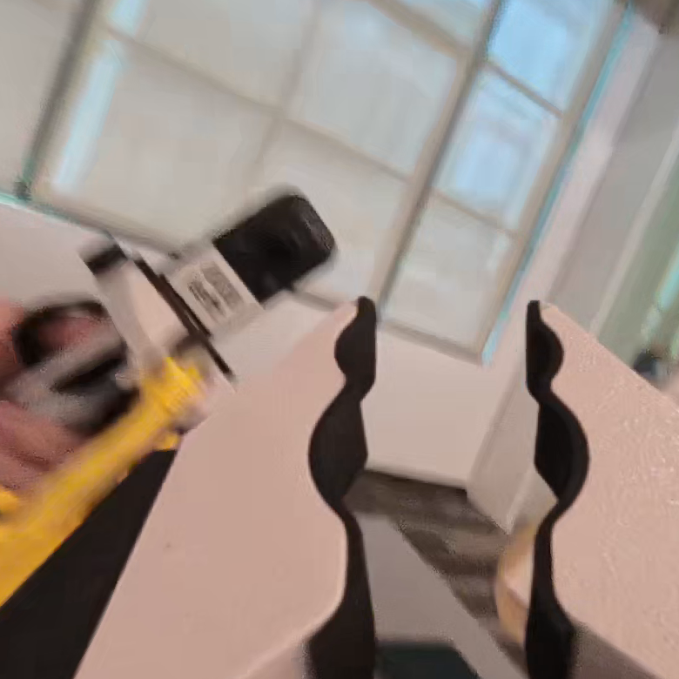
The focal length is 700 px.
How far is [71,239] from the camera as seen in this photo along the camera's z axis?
9.332 feet

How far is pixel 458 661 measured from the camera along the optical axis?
2.230ft

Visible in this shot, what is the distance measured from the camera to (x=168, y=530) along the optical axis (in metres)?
0.086

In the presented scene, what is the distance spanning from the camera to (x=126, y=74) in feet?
9.299

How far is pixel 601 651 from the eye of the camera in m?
0.065

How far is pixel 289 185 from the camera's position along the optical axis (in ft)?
10.457

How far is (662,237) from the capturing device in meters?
3.576

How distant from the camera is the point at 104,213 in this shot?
2.922m
